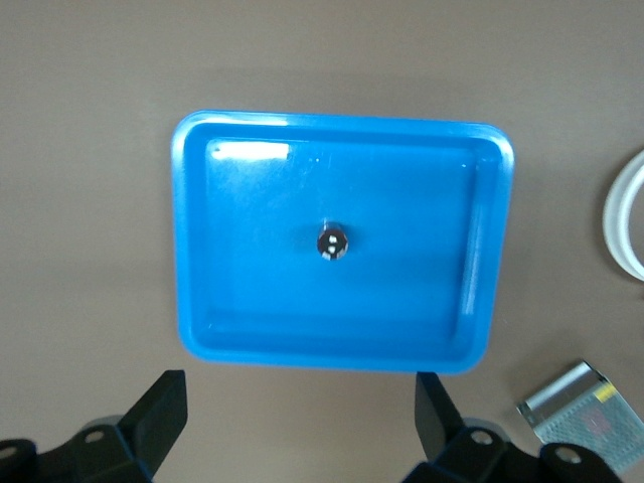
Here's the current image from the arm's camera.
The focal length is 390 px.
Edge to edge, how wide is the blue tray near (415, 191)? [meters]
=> ~0.330 meters
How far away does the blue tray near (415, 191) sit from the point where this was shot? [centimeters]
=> ~41.2 centimeters
